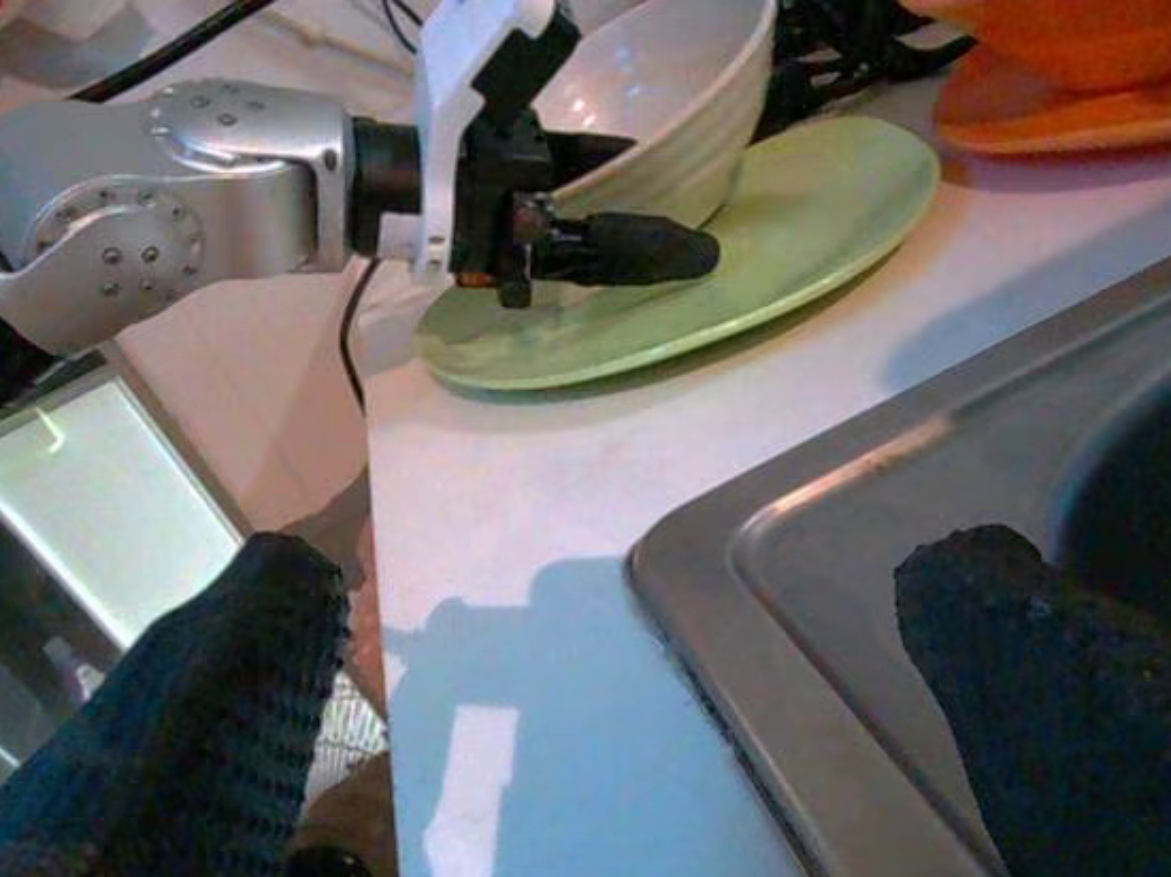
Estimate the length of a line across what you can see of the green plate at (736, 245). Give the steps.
Real size ≈ 19.7 cm
Opposite edges: (451, 381), (930, 154)
Size in pixels = √((930 - 451)² + (381 - 154)²) = 530 px
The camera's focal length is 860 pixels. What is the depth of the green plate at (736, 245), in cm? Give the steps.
Depth = focal length × real size / size in pixels = 860 × 19.7 / 530 = 32.0 cm
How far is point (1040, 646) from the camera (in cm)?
7.4
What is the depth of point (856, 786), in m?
0.129
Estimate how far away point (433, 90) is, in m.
0.268
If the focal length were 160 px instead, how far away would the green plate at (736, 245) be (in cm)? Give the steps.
Depth = focal length × real size / size in pixels = 160 × 19.7 / 530 = 5.9 cm
